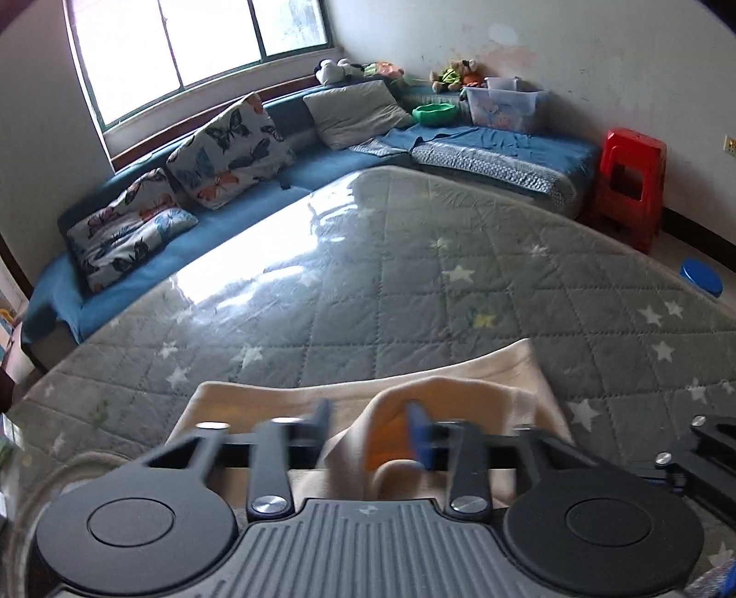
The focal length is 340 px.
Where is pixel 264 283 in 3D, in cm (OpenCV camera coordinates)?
(-10.6, -4.3, 33.9)

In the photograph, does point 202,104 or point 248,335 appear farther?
point 202,104

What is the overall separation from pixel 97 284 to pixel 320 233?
133.6 cm

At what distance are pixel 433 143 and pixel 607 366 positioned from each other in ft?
5.278

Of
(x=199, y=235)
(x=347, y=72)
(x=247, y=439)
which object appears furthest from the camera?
(x=347, y=72)

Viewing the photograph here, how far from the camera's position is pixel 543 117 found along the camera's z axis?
4.804 feet

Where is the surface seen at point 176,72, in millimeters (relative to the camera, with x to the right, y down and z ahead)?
(-1393, -1834, 1681)

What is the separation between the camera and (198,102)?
1.845 meters

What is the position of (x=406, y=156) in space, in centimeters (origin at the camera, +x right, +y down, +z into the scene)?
(18.7, -83.2, 154.0)

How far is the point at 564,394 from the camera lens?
0.639 ft

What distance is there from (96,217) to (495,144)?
196.1 cm

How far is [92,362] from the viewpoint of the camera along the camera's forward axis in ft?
1.002

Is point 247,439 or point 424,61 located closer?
point 247,439

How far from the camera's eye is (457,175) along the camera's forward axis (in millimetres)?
1433

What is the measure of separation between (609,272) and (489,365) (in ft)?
0.562

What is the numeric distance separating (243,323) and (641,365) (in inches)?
13.12

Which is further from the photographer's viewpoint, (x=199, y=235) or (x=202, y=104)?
(x=202, y=104)

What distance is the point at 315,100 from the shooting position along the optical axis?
1704 millimetres

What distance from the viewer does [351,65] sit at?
184.0 cm

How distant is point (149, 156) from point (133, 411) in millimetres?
1789

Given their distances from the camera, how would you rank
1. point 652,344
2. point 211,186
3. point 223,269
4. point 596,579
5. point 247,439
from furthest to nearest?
point 211,186, point 223,269, point 652,344, point 247,439, point 596,579

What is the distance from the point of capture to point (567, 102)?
136.2 cm

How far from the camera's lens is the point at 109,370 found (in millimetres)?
289
